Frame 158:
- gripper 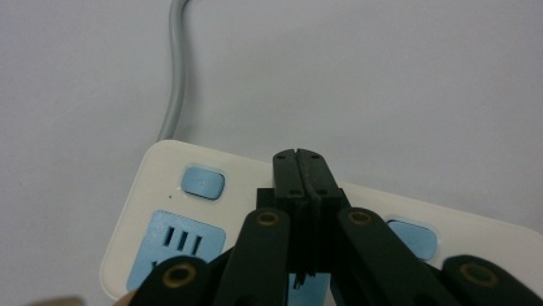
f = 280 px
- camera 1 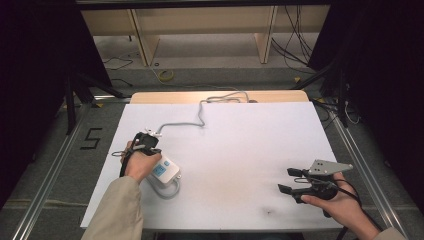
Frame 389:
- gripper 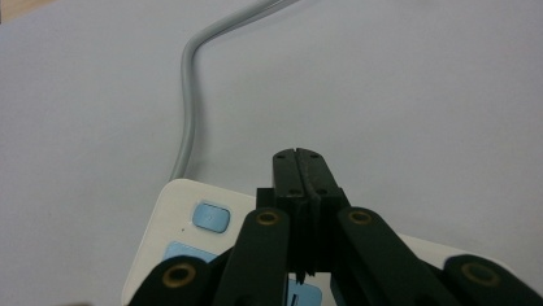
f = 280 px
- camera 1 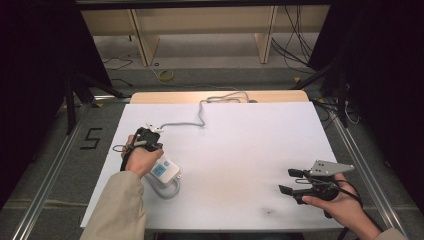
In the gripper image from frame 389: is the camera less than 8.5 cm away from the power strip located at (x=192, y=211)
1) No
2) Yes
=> 1
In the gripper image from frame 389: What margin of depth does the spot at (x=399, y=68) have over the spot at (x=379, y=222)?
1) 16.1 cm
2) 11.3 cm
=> 2
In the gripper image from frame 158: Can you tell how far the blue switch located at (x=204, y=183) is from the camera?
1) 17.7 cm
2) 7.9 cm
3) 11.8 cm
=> 3
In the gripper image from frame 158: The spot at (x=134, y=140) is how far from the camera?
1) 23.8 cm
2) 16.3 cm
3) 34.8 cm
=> 2
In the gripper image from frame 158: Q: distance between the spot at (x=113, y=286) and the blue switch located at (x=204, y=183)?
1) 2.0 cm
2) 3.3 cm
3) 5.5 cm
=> 3
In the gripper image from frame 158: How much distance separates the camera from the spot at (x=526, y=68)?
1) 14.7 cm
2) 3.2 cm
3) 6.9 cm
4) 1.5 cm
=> 1
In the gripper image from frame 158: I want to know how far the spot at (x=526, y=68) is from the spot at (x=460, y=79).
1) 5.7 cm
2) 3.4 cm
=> 2
